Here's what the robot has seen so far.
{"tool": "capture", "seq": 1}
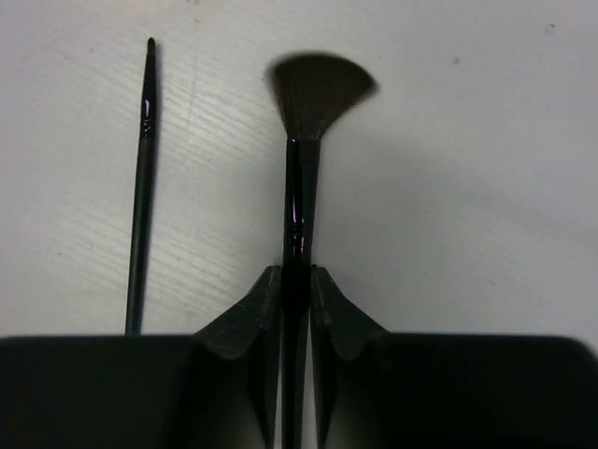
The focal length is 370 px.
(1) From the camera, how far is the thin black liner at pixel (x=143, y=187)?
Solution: approx. 14.1 cm
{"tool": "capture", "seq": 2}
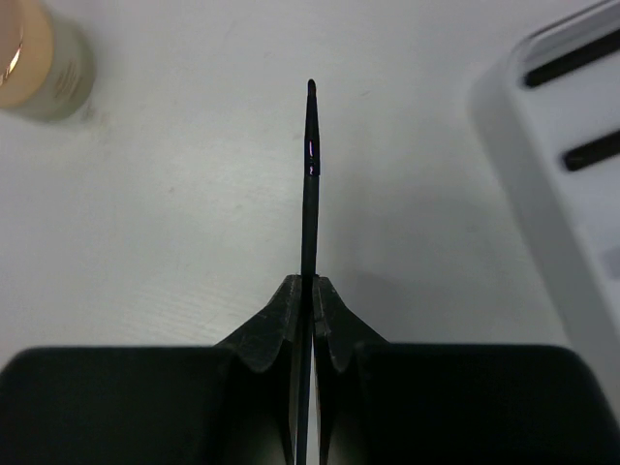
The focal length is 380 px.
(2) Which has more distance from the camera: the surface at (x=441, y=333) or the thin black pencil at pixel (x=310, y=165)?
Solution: the surface at (x=441, y=333)
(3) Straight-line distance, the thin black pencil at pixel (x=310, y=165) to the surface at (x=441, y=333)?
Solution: approx. 10.5 cm
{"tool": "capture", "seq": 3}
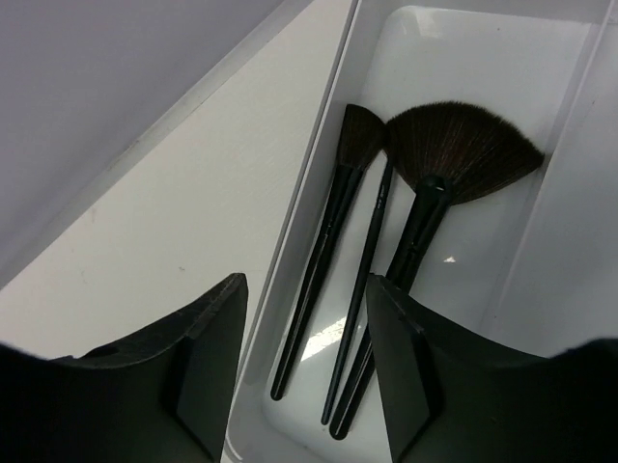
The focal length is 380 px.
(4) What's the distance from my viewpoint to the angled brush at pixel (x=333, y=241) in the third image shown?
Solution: approx. 21.2 cm
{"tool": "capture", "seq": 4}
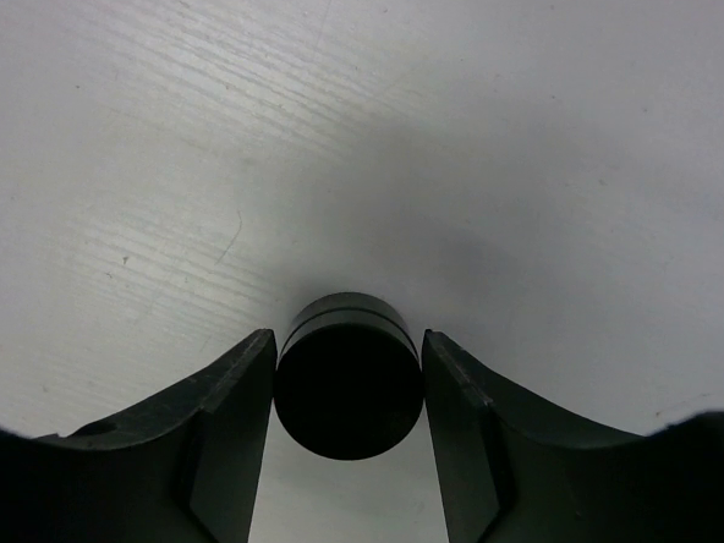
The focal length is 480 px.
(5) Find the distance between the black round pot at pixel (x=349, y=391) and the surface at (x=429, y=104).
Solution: approx. 9.2 cm
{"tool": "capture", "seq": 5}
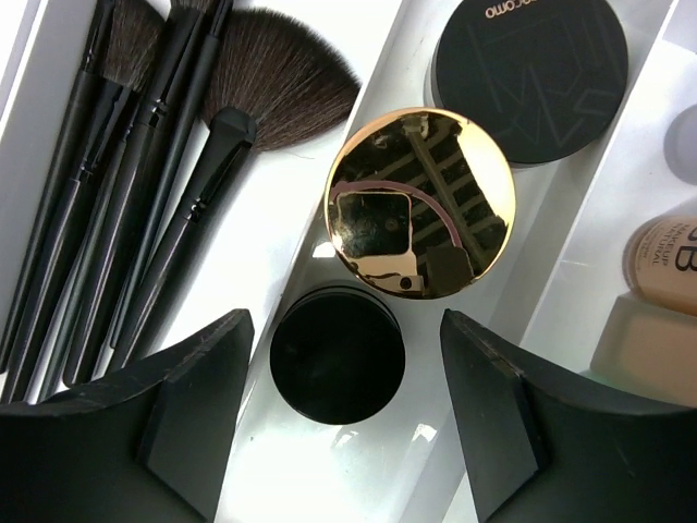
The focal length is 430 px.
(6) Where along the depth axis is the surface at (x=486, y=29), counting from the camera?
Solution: approx. 13.7 cm
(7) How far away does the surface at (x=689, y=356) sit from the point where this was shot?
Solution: approx. 12.9 cm
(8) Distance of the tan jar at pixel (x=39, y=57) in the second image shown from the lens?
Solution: approx. 15.1 cm
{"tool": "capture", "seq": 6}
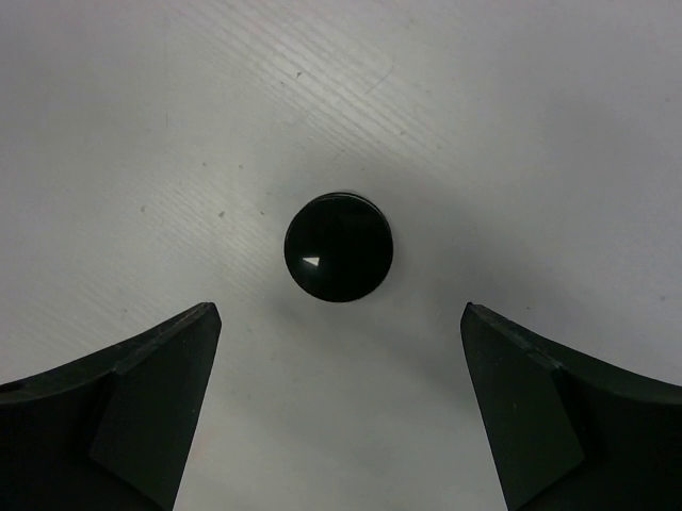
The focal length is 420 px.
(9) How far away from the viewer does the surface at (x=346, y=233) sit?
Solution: approx. 17.1 cm
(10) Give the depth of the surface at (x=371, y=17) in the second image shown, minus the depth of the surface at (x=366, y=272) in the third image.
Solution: -3.6 cm
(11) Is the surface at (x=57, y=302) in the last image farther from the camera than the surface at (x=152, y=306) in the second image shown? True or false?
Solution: true
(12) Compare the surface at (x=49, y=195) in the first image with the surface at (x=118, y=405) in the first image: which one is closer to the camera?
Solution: the surface at (x=118, y=405) in the first image
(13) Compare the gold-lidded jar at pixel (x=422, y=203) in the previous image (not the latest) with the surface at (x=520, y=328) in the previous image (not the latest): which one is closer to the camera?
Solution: the gold-lidded jar at pixel (x=422, y=203) in the previous image (not the latest)
